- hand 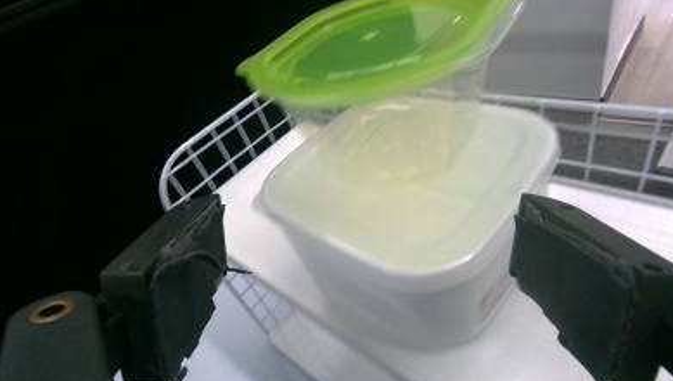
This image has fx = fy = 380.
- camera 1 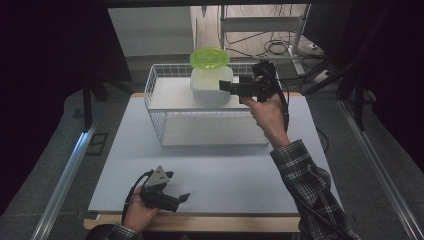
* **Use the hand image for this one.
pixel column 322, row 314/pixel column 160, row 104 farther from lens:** Pixel column 160, row 104
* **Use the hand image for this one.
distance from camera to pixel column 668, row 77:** 1.494 m
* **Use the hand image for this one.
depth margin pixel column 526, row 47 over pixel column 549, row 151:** 1.368 m
